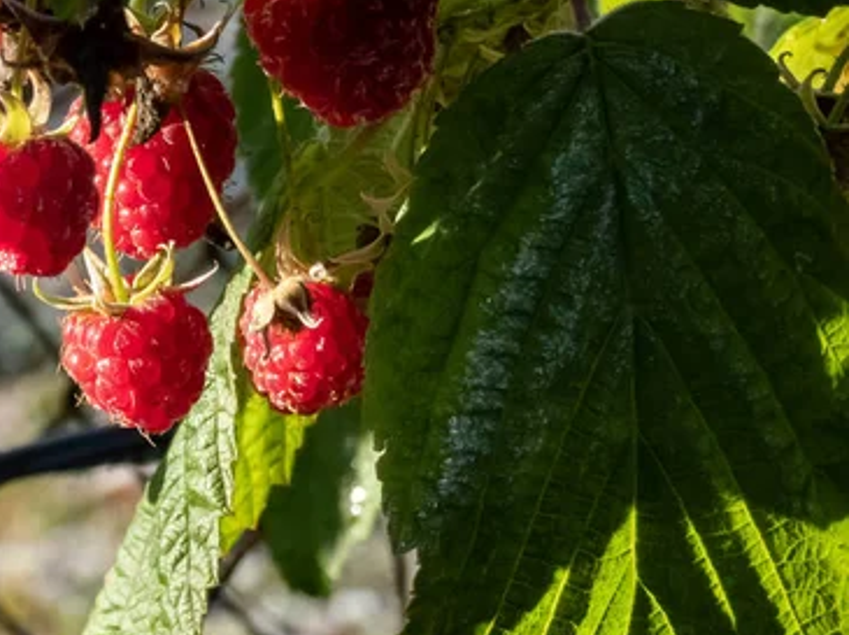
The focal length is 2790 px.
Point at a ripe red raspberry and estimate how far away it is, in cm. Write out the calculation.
Pixel: (345, 40)
Edge pixels: (245, 22), (431, 59)
Span in pixels = sqrt((431 - 245)**2 + (59 - 22)**2) = 190 px
Real span ~ 1.8 cm
Depth = focal length * real span / span in pixels = 2790 * 1.8 / 190 = 26.4 cm
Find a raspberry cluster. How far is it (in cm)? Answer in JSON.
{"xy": [129, 145], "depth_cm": 29.1}
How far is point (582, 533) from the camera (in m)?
0.260
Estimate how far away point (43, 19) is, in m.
0.254
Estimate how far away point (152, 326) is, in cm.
30.1
